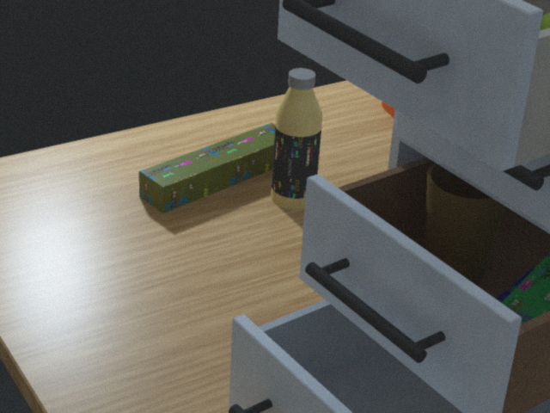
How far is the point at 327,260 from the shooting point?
0.947 metres

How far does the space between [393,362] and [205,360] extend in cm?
18.1

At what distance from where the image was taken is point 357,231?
2.957 ft

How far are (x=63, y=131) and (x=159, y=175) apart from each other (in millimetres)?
1938

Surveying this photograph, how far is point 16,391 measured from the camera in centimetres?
225.7

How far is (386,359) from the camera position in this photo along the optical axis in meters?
1.088

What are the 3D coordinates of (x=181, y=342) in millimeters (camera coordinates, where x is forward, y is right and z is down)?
(1114, -92, 135)

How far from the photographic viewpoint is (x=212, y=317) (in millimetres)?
1151

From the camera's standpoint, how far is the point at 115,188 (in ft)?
4.446

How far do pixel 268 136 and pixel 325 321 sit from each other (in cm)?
43.4

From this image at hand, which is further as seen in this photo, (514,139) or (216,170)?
(216,170)

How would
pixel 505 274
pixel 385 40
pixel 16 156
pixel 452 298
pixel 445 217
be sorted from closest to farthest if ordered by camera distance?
pixel 385 40, pixel 452 298, pixel 445 217, pixel 505 274, pixel 16 156

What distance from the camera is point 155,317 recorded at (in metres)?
1.146

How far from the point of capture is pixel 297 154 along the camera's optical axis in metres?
1.297

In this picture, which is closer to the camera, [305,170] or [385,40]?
[385,40]

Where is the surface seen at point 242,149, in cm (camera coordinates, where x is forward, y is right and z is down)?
(138.0, -3.9, -7.0)

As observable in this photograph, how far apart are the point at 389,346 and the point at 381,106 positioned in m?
0.721
